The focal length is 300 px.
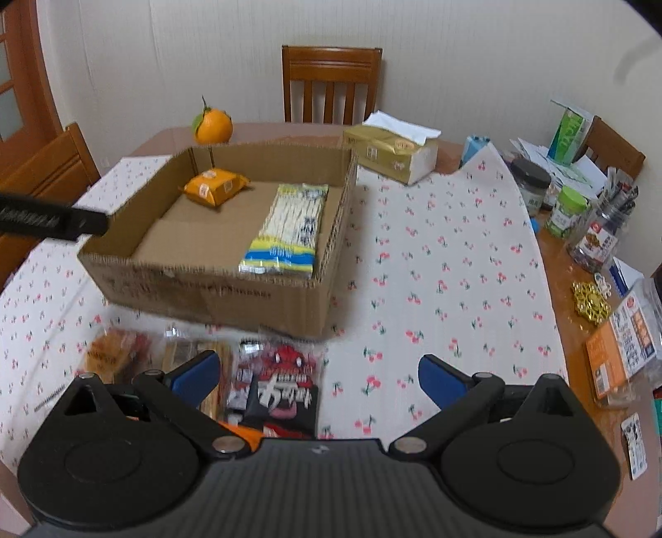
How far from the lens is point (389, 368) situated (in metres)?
0.252

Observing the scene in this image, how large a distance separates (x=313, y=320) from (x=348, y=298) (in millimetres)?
74

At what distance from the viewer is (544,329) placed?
0.269 meters

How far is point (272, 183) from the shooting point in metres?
0.424

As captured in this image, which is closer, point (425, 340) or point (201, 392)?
point (201, 392)

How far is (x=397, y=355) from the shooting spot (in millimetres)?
260

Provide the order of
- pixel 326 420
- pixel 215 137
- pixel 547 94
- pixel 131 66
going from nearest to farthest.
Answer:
pixel 326 420 → pixel 215 137 → pixel 547 94 → pixel 131 66

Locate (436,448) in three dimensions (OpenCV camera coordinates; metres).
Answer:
(0.024, 0.035, 0.055)

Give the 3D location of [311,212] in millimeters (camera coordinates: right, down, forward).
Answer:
(-11, -83, 348)

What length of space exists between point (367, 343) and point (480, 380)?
18.4 centimetres

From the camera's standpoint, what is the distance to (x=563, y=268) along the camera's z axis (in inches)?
13.21

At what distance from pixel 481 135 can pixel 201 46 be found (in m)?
1.277

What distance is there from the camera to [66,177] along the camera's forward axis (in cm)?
45.6

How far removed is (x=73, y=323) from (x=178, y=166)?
25.4 centimetres

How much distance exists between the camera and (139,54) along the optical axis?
979 millimetres

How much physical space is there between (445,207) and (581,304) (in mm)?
236

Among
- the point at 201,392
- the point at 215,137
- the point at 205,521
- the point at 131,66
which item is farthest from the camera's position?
the point at 131,66

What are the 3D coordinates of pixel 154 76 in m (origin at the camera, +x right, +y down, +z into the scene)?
(-0.810, -1.011, 1.080)

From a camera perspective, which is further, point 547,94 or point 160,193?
point 547,94

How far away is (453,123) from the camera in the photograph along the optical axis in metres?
1.085

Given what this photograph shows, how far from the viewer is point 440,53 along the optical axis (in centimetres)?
86.7

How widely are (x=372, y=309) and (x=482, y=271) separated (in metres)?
0.149

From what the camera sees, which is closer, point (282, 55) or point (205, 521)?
point (205, 521)
